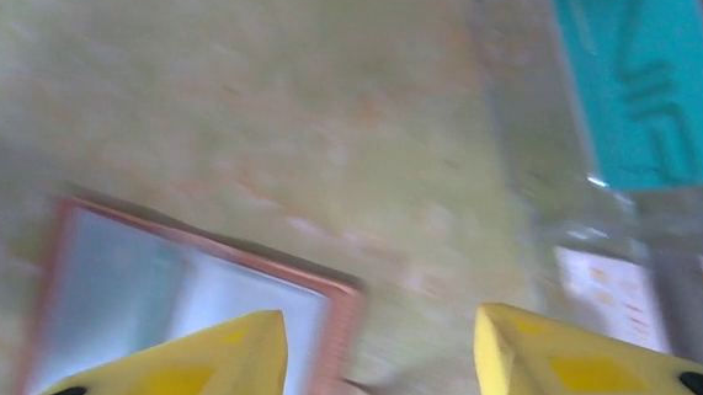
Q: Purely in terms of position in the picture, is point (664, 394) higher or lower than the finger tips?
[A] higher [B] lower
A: B
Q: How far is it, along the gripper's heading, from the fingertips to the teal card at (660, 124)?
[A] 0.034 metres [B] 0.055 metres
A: B
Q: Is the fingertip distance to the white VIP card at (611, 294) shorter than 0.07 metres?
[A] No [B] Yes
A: A
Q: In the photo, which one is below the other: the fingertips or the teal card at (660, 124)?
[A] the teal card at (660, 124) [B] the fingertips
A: B
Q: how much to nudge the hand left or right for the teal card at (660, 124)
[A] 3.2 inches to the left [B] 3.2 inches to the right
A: B
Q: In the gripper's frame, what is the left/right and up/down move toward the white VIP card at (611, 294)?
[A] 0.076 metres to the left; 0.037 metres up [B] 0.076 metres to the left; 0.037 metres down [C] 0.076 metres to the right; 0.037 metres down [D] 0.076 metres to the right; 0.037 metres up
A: C
